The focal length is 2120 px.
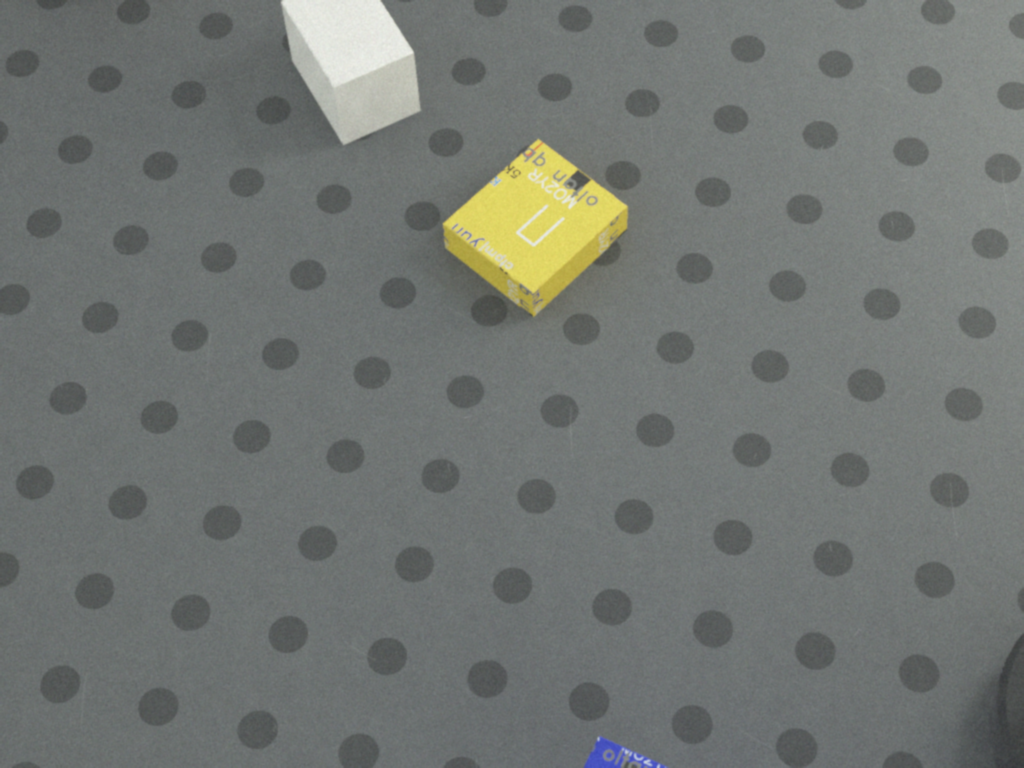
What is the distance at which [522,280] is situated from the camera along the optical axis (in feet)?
4.09

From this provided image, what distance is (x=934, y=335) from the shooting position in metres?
1.25

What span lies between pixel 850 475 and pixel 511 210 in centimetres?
25.7

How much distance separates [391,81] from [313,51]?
51 mm

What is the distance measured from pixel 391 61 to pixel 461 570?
1.052ft

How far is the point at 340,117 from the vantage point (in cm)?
130.9

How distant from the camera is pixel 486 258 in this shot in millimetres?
1258

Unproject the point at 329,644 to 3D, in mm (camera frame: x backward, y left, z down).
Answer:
(-1169, 101, 144)

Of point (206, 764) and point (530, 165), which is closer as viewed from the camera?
point (206, 764)

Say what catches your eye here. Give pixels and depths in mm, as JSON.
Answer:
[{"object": "box", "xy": [353, 63], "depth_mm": 1289}]

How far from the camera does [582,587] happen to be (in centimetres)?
118.1

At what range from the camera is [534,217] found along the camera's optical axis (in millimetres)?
1270

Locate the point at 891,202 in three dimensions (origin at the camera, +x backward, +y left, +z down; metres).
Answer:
(-1.300, -0.233, -0.112)

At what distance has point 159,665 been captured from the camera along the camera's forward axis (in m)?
1.17

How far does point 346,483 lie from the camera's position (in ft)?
4.00

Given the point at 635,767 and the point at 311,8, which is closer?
the point at 635,767

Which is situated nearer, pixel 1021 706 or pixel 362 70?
pixel 1021 706

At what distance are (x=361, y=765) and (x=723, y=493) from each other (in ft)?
0.84
